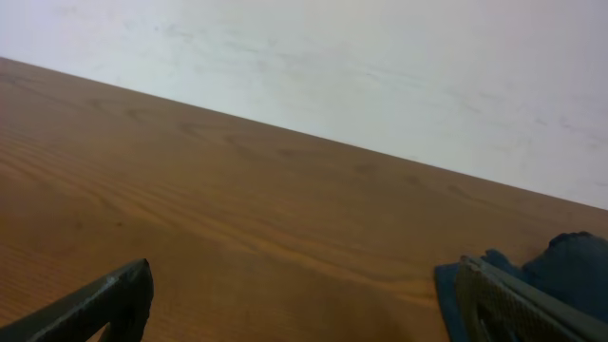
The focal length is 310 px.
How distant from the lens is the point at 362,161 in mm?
559

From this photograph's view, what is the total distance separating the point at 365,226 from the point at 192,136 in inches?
13.07

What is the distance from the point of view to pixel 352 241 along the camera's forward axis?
1.214 feet

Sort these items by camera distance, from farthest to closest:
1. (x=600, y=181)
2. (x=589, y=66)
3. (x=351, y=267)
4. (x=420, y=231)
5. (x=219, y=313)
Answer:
(x=600, y=181) → (x=589, y=66) → (x=420, y=231) → (x=351, y=267) → (x=219, y=313)

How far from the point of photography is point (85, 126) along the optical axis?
1.651 ft

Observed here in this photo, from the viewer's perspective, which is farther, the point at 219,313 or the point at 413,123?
the point at 413,123

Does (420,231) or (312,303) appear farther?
(420,231)

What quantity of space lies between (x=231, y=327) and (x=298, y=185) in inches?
9.23

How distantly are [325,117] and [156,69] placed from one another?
36.8 centimetres

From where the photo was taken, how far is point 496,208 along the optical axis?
1.620ft

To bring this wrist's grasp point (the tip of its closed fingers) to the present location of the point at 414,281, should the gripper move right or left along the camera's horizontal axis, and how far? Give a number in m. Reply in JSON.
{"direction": "right", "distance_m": 0.123}

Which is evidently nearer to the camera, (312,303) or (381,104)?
(312,303)

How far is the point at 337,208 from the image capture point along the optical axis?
42.3 centimetres

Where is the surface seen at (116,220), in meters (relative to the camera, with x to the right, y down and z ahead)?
(-0.203, 0.056, 0.336)

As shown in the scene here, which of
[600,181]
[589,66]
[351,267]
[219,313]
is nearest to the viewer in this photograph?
[219,313]

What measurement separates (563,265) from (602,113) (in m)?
0.338

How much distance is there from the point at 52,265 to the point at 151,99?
1.485 ft

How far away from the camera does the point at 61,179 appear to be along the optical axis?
380 mm

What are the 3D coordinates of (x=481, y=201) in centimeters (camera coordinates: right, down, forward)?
(29.6, 5.3, 50.4)

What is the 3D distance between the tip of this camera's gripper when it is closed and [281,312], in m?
0.203

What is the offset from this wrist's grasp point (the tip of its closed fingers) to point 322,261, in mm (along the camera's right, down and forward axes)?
(23, 65, 240)

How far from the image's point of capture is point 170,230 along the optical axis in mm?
337

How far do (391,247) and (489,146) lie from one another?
318 mm

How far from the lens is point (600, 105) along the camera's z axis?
0.484 metres

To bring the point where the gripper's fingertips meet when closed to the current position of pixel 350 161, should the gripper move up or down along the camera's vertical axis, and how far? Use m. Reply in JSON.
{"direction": "up", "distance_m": 0.049}

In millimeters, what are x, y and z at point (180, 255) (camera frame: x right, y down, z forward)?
(-122, 86, 311)

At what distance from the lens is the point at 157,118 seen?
573 mm
